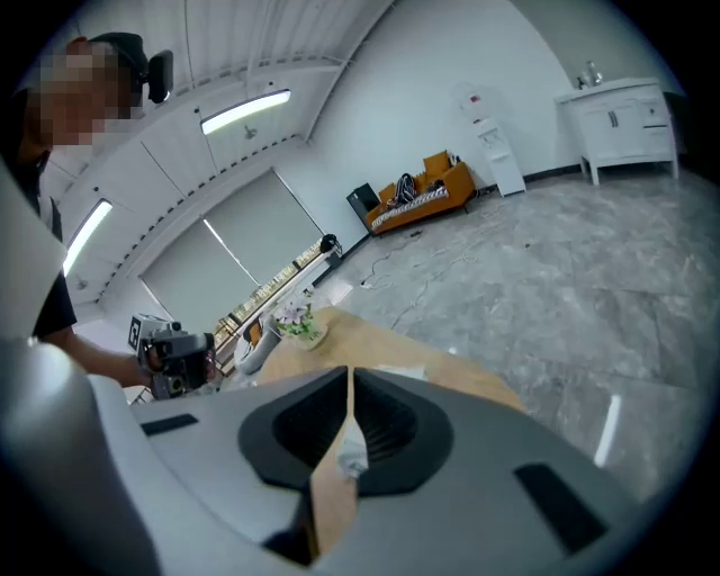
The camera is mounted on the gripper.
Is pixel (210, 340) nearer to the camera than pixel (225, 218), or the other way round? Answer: Pixel (210, 340)
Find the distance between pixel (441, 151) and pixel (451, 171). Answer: 0.53 m
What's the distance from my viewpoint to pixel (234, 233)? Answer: 2.81 m
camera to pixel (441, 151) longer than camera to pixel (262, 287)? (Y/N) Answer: N
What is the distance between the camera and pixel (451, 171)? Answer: 1.58 m
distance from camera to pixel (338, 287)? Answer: 2.50 m
